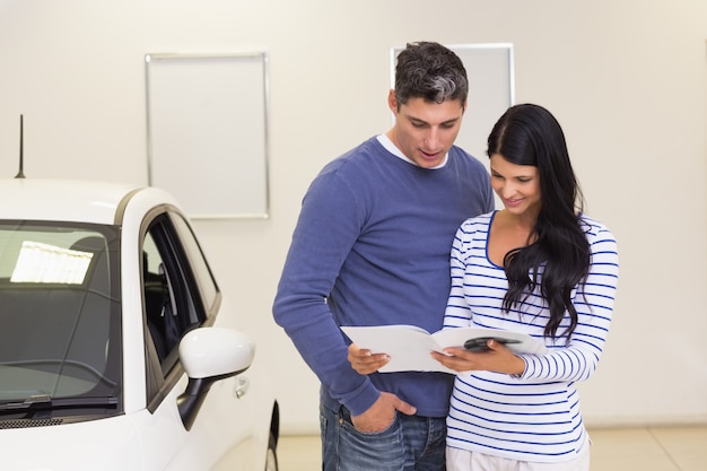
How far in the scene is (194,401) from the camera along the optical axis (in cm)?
213

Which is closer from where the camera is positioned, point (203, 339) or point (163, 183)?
point (203, 339)

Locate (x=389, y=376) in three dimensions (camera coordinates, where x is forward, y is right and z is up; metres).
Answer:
(2.29, 0.08, -0.33)

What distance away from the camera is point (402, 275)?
223 centimetres

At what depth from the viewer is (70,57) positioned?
524 centimetres

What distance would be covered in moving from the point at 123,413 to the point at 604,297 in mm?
990

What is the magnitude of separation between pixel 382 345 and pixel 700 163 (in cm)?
381

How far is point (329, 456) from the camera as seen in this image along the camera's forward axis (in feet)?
7.76

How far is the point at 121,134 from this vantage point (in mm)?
5258

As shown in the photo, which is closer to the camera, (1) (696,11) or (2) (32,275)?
(2) (32,275)

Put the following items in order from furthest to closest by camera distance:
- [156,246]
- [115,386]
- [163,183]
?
[163,183]
[156,246]
[115,386]

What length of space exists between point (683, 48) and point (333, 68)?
186 cm

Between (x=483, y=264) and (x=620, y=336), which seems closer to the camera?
(x=483, y=264)

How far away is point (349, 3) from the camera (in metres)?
5.24

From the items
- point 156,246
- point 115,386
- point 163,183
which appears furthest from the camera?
point 163,183

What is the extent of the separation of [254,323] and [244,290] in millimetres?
189

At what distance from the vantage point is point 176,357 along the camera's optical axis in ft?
8.00

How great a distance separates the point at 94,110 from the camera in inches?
207

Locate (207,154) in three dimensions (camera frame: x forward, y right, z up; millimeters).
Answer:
(5234, -771, 429)

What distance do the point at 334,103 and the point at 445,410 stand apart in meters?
3.19

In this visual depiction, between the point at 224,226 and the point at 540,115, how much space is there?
3.41 m

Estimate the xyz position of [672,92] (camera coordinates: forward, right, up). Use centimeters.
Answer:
(528, 170, 76)

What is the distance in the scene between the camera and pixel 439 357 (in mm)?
1998
